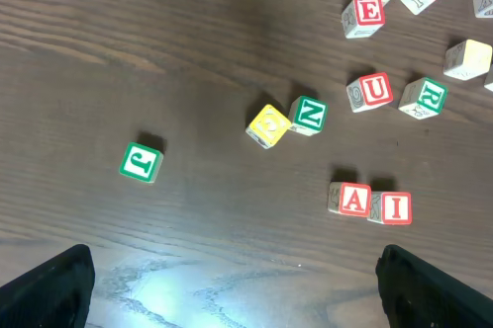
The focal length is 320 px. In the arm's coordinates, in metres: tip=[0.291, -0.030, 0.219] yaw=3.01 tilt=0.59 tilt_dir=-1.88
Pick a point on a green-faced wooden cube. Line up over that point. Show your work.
Green-faced wooden cube: at (144, 158)
Where the gripper would land: (206, 212)
Offset right in the image: about -0.057 m
Offset up in the image: about 0.050 m
Image right, in the arm's axes = (cos(yaw), sin(yaw)) = (cos(3.01), sin(3.01)) = (-0.991, 0.131)
Image up, in the arm's axes = (-sin(yaw), cos(yaw)) = (-0.131, -0.991)
Move = offset right * image right + offset up * image up = -0.057 * (-0.991, 0.131) + 0.050 * (-0.131, -0.991) = (0.050, -0.057) m
Goal = tip + move = (0.291, -0.030) + (0.050, -0.057) = (0.341, -0.087) m
Length of the move = sqrt(0.050^2 + (-0.057)^2) = 0.076 m
Lined up already (within 0.02 m)? 0.076 >= 0.02, so no
